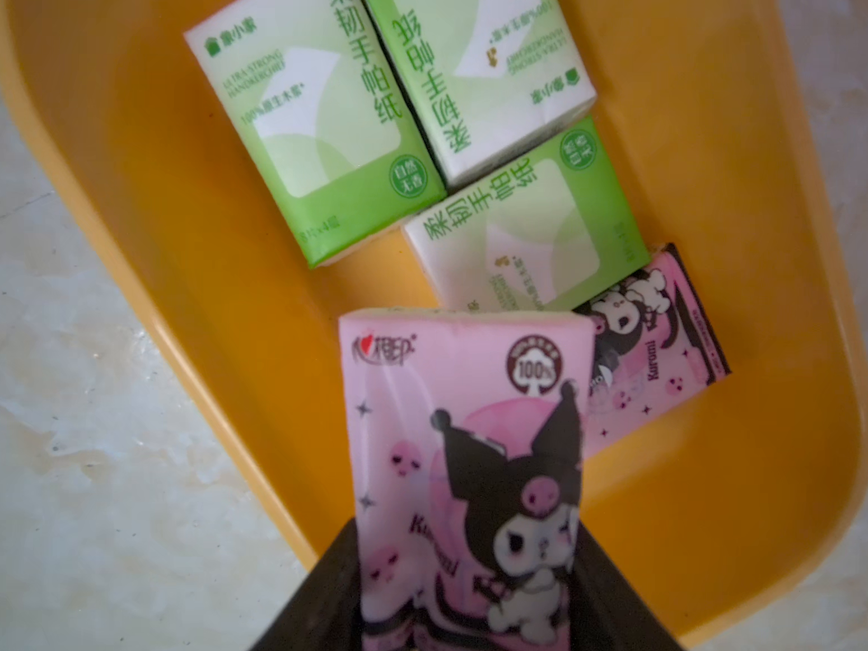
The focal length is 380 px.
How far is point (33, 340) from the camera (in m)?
0.15
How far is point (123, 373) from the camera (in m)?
0.16
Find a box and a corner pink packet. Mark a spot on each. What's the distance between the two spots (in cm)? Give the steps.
Box: pixel (489, 66), depth ≈ 11.8 cm
Corner pink packet: pixel (467, 390), depth ≈ 7.2 cm
Offset across the image ≈ 8.9 cm
Depth offset = 11.8 - 7.2 = 4.6 cm
Distance = √(offset across the image² + depth offset²) = √(8.9² + 4.6²) = 10.0 cm
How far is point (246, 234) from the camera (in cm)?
12.8
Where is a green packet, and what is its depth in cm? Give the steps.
Location: (295, 66)
Opposite edges: (248, 151), (392, 71)
Size in pixels = √((392 - 248)² + (151 - 71)²) = 165 px
Physical size ≈ 5.0 cm
Distance from the camera = focal length × physical size / size in pixels = 380 × 5.0 / 165 = 11.5 cm
